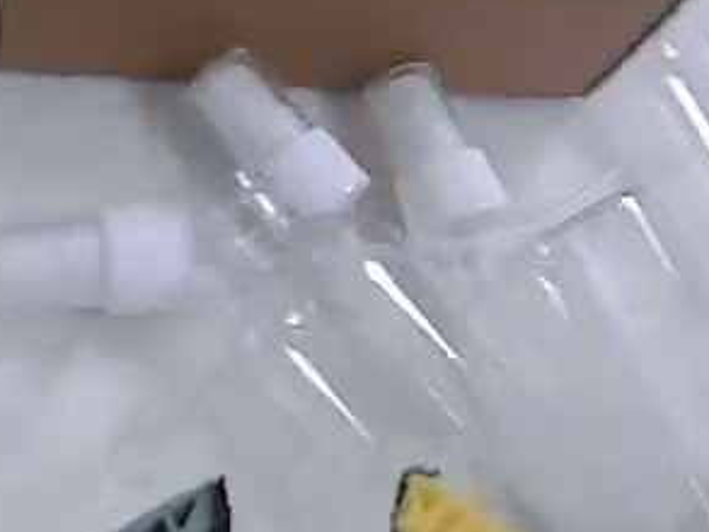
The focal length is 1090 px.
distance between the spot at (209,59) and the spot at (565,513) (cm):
14.0
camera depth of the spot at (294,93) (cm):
28.8
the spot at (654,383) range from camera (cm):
28.0
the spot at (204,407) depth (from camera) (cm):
24.3
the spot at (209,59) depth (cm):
27.0
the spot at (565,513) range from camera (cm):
25.9
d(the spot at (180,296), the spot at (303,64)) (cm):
7.1
